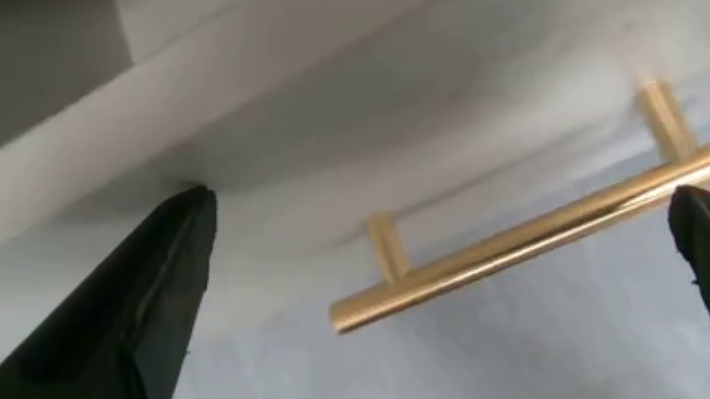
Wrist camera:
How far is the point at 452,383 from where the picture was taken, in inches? Approx. 23.6 inches.
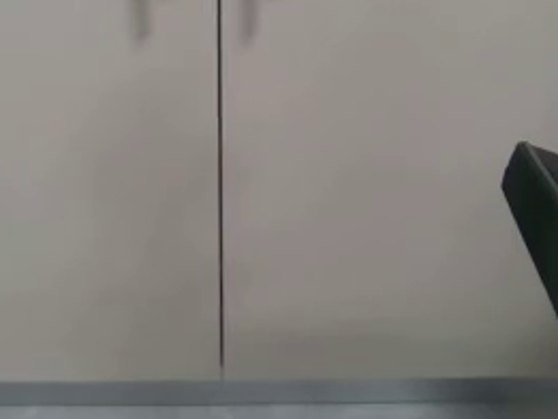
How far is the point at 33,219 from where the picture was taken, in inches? Approx. 23.2 inches.
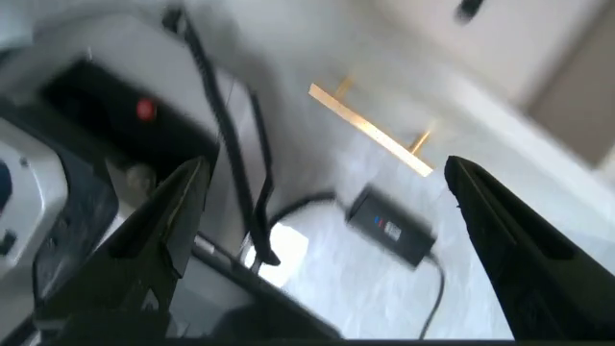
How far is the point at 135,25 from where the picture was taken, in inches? Approx. 19.8 inches.
